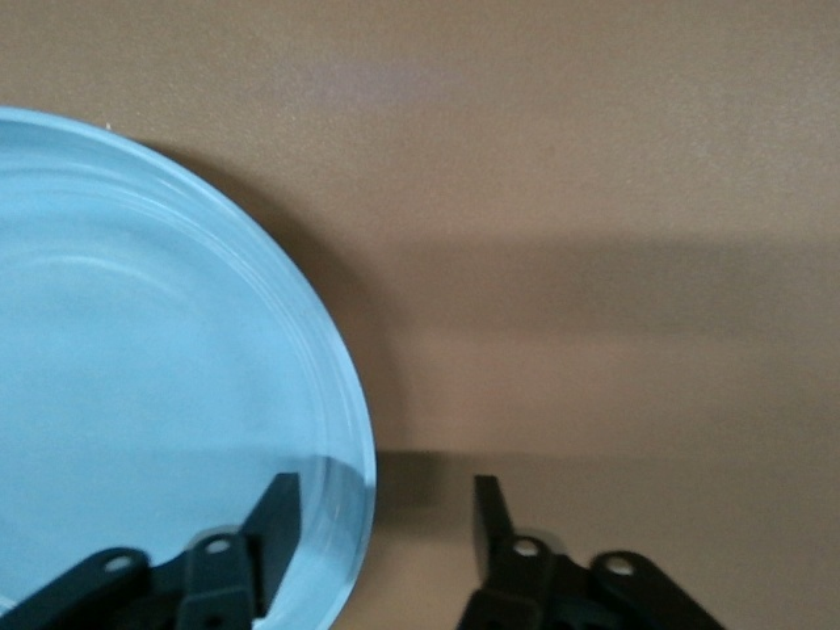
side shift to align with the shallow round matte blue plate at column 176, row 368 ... left: 6.8 cm
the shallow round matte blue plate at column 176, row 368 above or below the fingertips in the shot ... above
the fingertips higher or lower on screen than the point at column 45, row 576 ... higher
